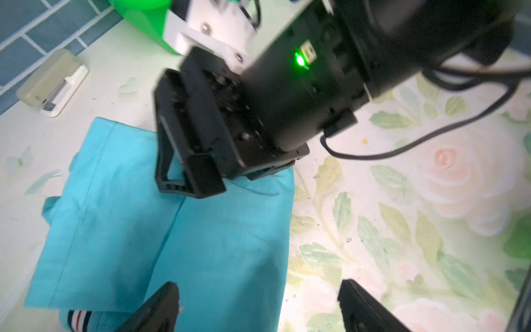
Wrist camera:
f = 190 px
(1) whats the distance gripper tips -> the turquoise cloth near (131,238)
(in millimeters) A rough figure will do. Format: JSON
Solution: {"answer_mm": 141}
